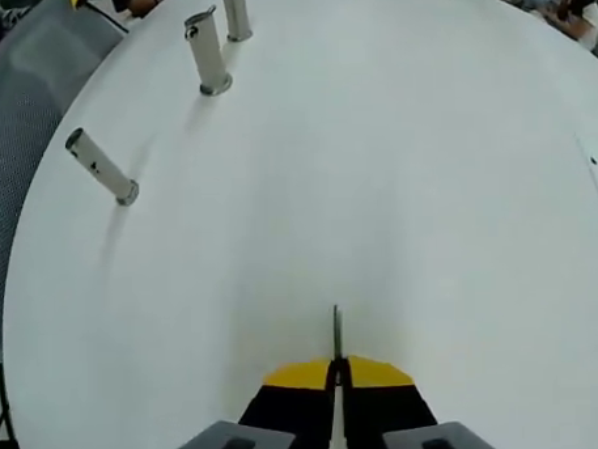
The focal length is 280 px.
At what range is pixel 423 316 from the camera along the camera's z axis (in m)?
0.124

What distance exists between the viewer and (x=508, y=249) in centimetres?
13.4

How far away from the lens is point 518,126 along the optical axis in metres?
0.173

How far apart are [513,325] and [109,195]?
0.273 meters

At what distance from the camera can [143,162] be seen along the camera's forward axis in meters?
0.170

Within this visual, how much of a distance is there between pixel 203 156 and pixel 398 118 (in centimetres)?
13.3

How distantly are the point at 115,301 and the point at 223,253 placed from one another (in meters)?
0.076

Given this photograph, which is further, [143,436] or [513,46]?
[513,46]

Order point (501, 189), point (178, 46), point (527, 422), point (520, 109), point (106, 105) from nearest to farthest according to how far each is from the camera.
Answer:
point (527, 422) < point (501, 189) < point (520, 109) < point (106, 105) < point (178, 46)

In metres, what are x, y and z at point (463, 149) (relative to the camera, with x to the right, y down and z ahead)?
(0.112, -0.053, 0.162)

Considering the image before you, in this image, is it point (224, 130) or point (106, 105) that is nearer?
point (224, 130)

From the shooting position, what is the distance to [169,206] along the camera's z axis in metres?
0.155

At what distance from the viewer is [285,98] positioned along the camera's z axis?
0.603 feet

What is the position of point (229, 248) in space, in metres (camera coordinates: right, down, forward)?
(-0.037, 0.012, 0.143)

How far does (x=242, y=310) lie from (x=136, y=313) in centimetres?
6.5

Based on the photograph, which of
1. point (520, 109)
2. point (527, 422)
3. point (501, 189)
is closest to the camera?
point (527, 422)

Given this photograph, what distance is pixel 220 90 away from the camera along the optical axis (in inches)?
7.45

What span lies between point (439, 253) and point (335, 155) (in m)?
0.083

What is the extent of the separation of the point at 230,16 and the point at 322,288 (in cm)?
24.4

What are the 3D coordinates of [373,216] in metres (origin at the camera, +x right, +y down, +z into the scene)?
(0.040, -0.004, 0.146)

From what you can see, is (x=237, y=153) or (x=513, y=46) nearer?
(x=237, y=153)

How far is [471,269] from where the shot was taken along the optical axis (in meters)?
0.131

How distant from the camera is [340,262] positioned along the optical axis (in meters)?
0.137
